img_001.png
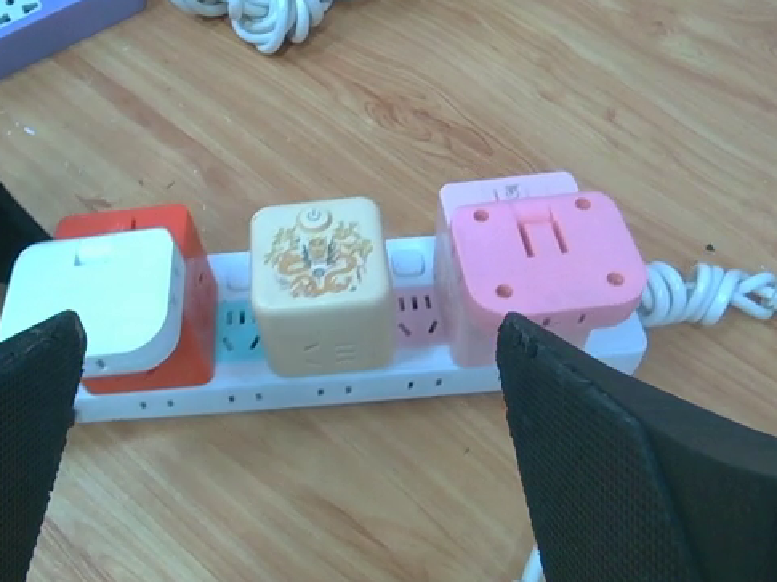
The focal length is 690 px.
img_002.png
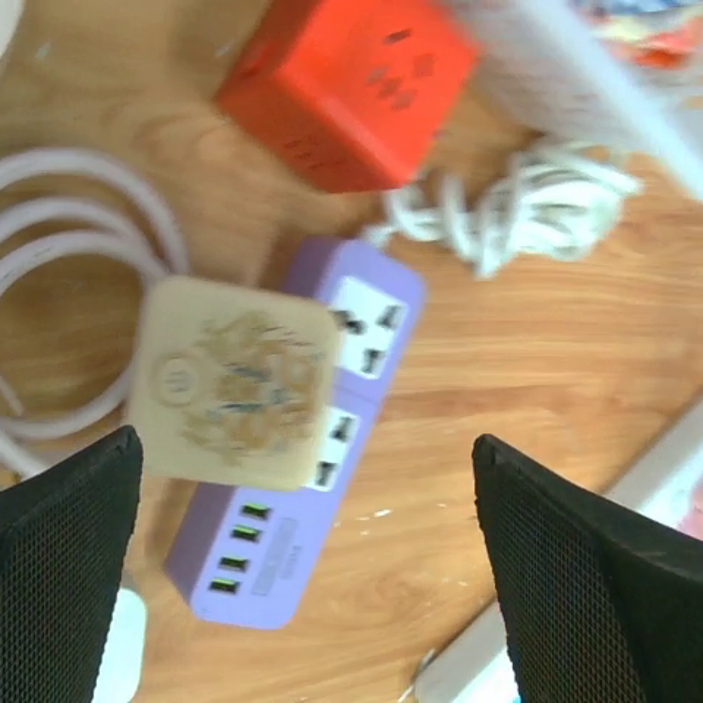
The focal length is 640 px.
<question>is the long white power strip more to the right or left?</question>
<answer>right</answer>
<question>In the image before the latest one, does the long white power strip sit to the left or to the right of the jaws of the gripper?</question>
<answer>left</answer>
